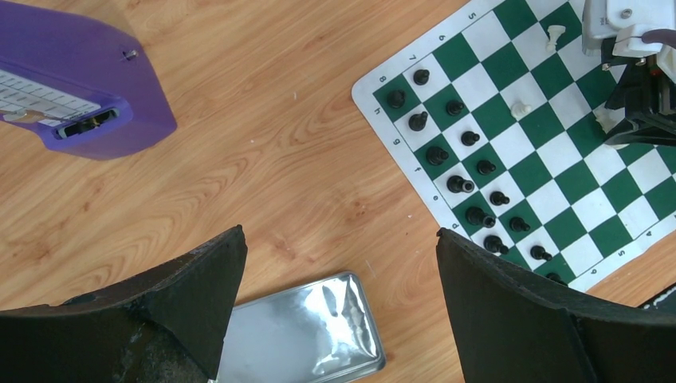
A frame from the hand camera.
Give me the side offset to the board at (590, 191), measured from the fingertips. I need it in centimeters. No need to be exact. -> right 27cm
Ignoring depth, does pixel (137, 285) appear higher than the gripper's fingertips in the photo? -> no
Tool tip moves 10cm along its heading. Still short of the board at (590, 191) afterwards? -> yes
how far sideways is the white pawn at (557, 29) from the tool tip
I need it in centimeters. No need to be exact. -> right 22cm
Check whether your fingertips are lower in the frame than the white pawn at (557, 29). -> yes
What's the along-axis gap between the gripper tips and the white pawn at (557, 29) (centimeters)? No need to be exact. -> 27cm
